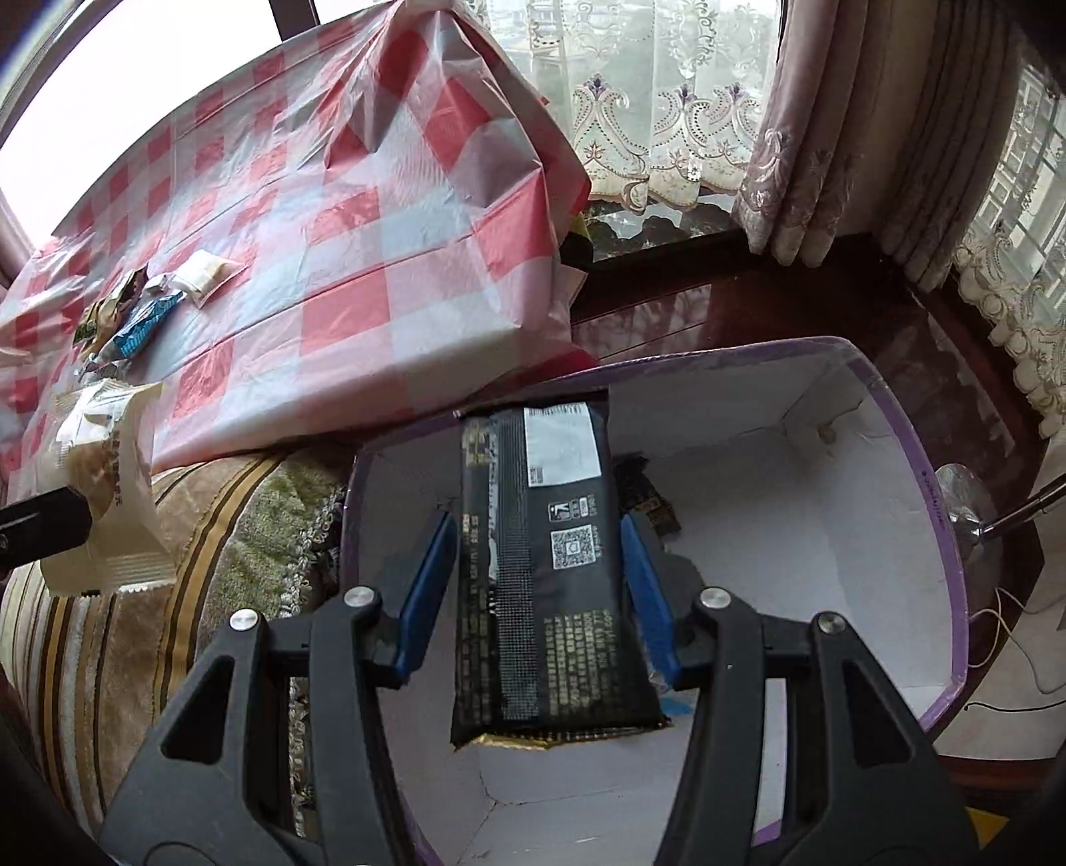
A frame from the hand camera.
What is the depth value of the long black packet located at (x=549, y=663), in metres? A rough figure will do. approximately 0.09 m
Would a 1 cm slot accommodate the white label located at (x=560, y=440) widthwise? no
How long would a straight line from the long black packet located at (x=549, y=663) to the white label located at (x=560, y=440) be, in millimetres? approximately 65 mm
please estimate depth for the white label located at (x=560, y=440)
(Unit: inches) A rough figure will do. approximately 5 in
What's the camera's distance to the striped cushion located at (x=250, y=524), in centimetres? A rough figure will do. approximately 14 cm
